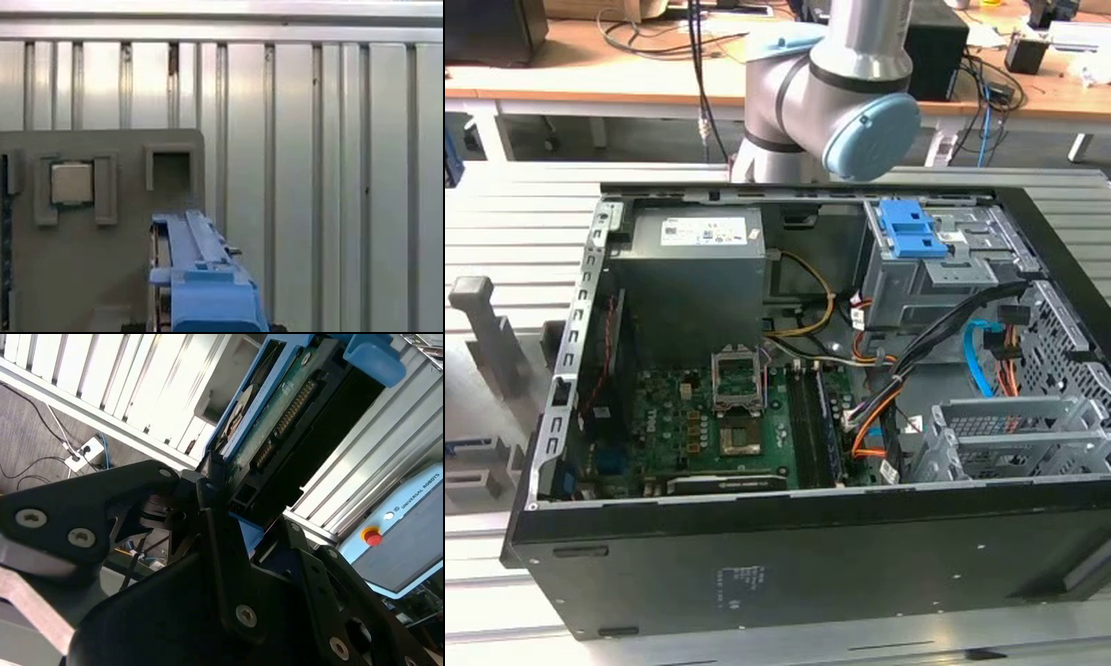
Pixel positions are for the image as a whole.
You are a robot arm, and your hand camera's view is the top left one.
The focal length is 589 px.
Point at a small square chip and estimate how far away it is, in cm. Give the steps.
Position in the image: (72, 182)
Edges: (71, 161), (71, 205)
Apparent span = 205 - 161 = 44 px
Real span ~ 3.5 cm
Distance from the camera = focal length * real span / apparent span = 589 * 3.5 / 44 = 46.9 cm
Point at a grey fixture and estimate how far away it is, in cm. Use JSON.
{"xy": [75, 281], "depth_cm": 47.0}
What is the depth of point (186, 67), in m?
0.488
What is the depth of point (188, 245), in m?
0.181
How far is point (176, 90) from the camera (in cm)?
49.1
